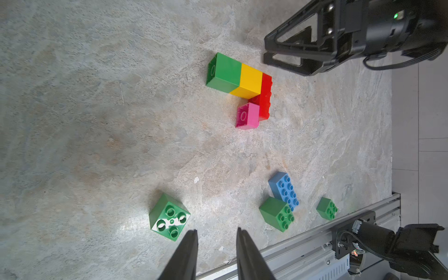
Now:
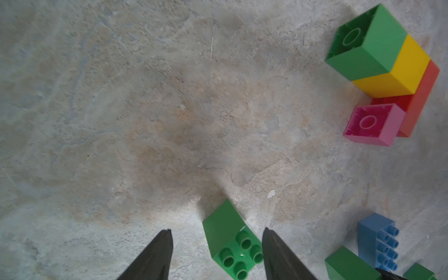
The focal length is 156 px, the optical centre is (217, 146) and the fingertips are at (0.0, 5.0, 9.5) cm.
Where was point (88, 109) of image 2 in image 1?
[38, 160]
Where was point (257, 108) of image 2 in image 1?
[167, 126]
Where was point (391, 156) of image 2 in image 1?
[275, 131]
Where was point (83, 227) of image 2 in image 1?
[51, 246]
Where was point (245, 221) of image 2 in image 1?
[182, 205]
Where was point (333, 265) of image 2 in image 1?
[266, 210]
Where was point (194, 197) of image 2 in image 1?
[137, 198]
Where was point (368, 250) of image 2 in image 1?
[278, 197]
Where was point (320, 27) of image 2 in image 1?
[195, 67]
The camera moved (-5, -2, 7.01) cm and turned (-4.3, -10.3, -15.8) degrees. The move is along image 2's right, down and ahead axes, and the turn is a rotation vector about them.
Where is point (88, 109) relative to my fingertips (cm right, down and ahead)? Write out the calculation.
In image 1: (38, 160)
Lens distortion: small
Corrected for the turn = (38, 160) rotated by (4.3, 10.3, 15.8) degrees = (95, 109)
Disparity in x = 95 - 88 = 7 px, too small to triangulate
Depth by eye ≈ 10.2 cm
Right of the camera = (x - centre x) * depth / focal length = (88 - 217) * 10.2 / 156 = -8.4 cm
Down from the camera = (y - centre y) * depth / focal length = (109 - 146) * 10.2 / 156 = -2.4 cm
From the fingertips = (right, down, depth) - fingertips = (-8.4, -2.4, 10.2) - (0.0, 5.0, 9.5) = (-8.4, -7.4, 0.7) cm
Would closing now pinch that exact spot? no
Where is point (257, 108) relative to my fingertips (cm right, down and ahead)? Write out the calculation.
In image 1: (167, 126)
Lens distortion: small
Corrected for the turn = (167, 126) rotated by (4.3, 10.3, 15.8) degrees = (204, 106)
Disparity in x = 204 - 257 = -53 px
Pixels from centre = 204 - 217 = -13 px
Depth = (focal length * move right - pixels from centre * move ahead) / disparity = (156 * (-5) - (-13) * 7.01) / (-53) = (-780 - (-91.13)) / (-53) = -688.87 / (-53) = 13.0 cm
Right of the camera ≈ 3.4 cm
Down from the camera ≈ -3.0 cm
From the fingertips = (right, down, depth) - fingertips = (3.4, -3.0, 13.0) - (0.0, 5.0, 9.5) = (3.4, -8.0, 3.5) cm
Would closing now pinch that exact spot? no
